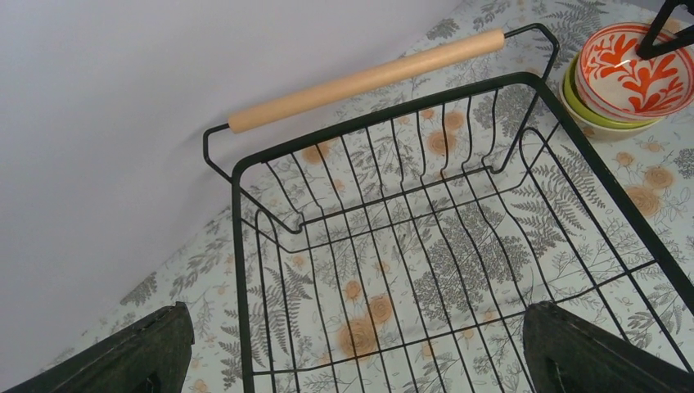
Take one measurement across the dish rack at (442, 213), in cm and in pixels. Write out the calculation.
Physical size ≈ 31.9 cm
Edges: (234, 243), (627, 196)
Size in pixels = √((627 - 234)² + (243 - 196)²) = 396 px
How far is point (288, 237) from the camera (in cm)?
47.3
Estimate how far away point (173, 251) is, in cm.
49.3
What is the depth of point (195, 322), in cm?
44.5
